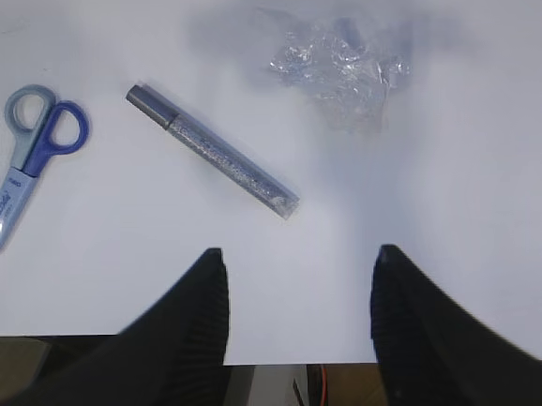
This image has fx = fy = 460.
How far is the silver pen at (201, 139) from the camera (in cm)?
29.6
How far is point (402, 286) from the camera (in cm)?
9.4
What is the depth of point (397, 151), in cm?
30.5
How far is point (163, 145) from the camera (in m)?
0.309
